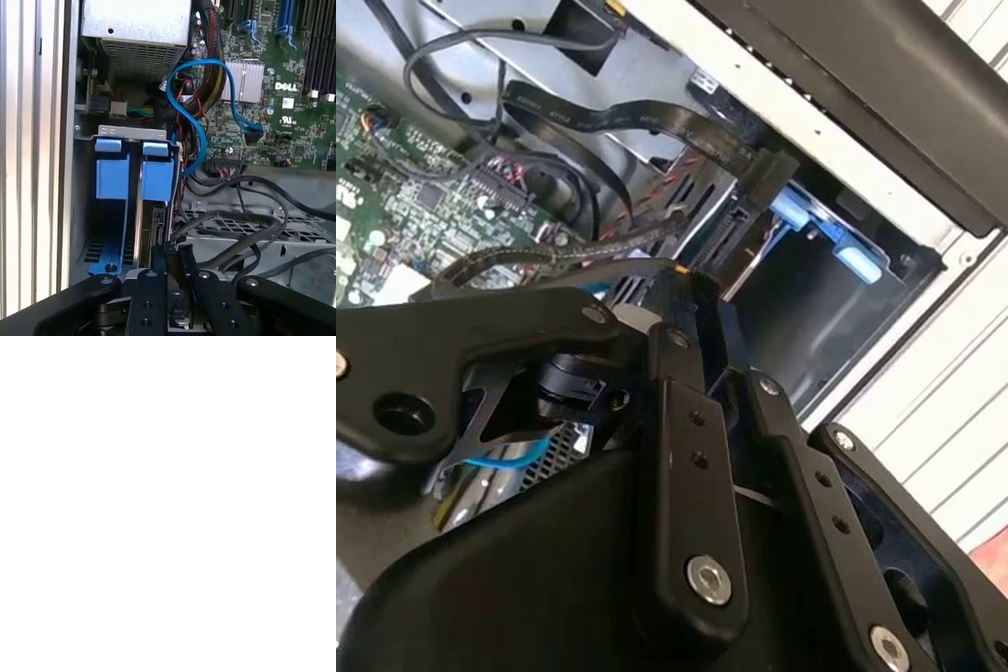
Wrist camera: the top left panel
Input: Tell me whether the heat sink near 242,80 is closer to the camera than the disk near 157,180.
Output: No
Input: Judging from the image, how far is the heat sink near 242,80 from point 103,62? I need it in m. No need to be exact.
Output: Approximately 0.18 m
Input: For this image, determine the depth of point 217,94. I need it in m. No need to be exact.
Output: Approximately 0.25 m
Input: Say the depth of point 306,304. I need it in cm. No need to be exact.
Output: Approximately 9 cm
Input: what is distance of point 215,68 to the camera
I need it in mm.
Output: Approximately 245 mm
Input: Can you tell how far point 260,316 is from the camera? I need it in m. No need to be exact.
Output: Approximately 0.10 m
